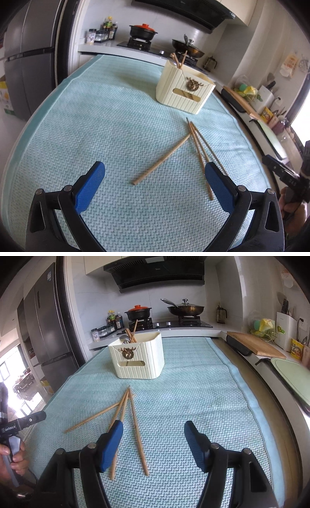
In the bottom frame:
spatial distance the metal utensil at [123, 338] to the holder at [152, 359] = 16.9 cm
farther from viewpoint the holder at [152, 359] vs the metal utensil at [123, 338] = The metal utensil
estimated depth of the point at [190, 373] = 37.6 cm
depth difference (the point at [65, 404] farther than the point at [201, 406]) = 8.4 cm
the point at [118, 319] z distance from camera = 110.7 cm
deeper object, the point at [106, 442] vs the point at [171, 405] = The point at [171, 405]
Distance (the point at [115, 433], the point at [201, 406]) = 22.7 cm
